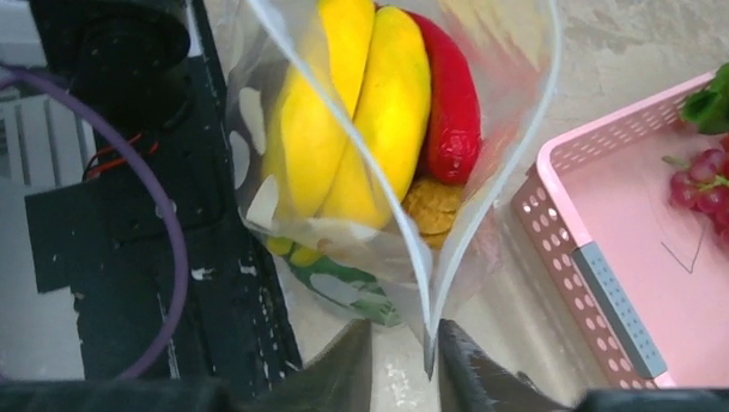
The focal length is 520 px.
Prompt: How much farther away does the surface at (381, 351) sit than the surface at (73, 76) (centimeters)? Return JSON.
Response: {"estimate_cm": 7}

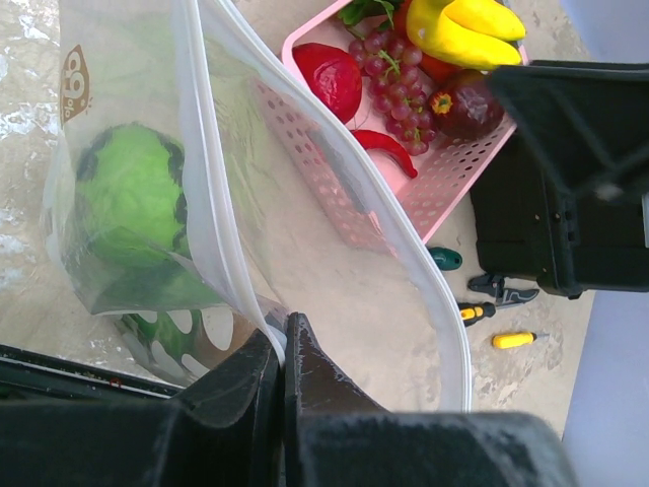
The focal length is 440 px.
Prompt: How much farther away does the surface at (467, 201) sit than the surface at (551, 153) (centimeters)? Return JSON.
Response: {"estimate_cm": 35}

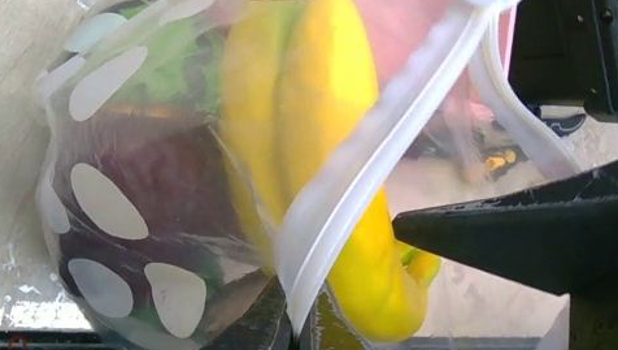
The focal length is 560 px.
Prompt: How much farther away does the surface at (18, 72) sit than the surface at (347, 207) (centimeters)? Return JSON.
Response: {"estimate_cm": 16}

